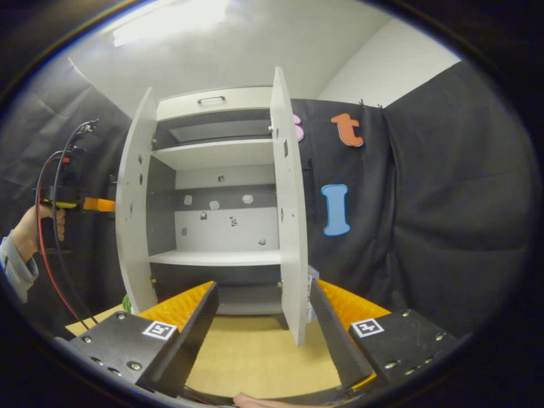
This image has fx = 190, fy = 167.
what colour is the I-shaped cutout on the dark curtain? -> It's light blue.
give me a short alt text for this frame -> Gripper view of an open white cabinet
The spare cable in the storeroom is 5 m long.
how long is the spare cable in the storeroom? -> 5 m
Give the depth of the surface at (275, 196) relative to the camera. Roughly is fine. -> 89 centimeters.
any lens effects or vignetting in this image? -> Strong fisheye distortion with dark, vignetted corners
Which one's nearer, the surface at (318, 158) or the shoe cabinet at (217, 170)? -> The shoe cabinet at (217, 170).
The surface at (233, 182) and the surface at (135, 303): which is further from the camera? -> The surface at (233, 182).
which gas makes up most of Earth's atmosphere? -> Nitrogen
